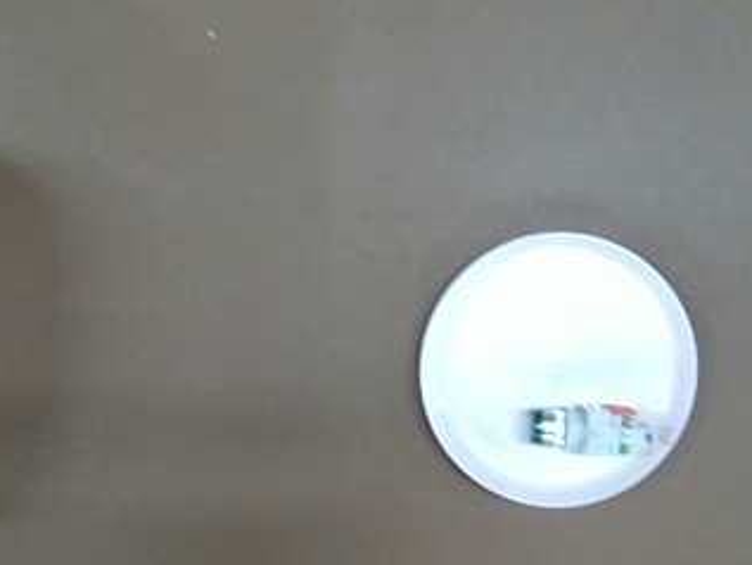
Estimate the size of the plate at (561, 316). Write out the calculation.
True size: about 18.5 cm
Opposite edges: (421, 370), (696, 370)
Size in pixels = 696 - 421 = 275 px
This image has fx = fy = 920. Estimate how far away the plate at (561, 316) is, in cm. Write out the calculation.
Depth = focal length * true size / size in pixels = 920 * 18.5 / 275 = 61.9 cm
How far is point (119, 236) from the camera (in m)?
0.621
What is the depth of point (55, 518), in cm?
64.5
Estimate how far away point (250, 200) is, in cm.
61.7
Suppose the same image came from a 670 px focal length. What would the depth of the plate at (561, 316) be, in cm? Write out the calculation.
Depth = focal length * true size / size in pixels = 670 * 18.5 / 275 = 45.1 cm
